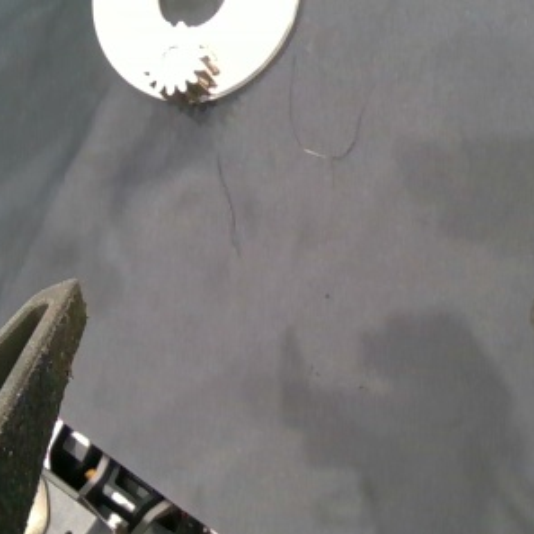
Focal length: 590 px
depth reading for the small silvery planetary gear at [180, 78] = 13.9 inches.
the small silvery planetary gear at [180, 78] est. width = 1.5 inches.
